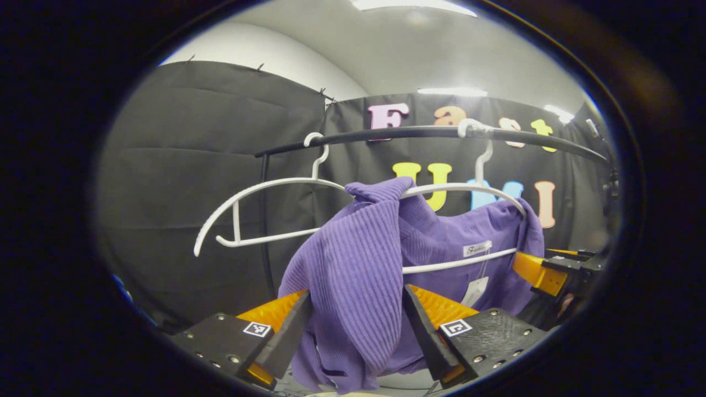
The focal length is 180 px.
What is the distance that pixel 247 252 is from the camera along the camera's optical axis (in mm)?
804

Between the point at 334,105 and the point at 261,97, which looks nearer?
the point at 261,97

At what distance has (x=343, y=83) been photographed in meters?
2.187

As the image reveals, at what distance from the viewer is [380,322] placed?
0.078 metres

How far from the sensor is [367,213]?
0.376 ft

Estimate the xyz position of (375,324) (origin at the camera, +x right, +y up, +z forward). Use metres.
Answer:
(0.013, -0.080, 0.077)

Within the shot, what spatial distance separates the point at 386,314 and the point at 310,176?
44.82 inches

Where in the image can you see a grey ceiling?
[441,49]

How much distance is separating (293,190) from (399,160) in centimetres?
67.8

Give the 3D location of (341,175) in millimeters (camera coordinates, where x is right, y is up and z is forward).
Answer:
(-78, 195, 1116)

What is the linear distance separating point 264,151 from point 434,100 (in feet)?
3.811

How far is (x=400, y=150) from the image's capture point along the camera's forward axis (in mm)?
1024

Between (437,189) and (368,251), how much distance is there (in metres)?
0.108

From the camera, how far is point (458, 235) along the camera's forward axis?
200 mm

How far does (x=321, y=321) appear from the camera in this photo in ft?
0.381

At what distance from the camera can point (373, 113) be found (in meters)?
1.134

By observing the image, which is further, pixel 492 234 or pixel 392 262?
pixel 492 234

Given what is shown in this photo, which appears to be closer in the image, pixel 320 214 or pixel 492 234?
pixel 492 234

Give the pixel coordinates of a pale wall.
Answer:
[259, 52]
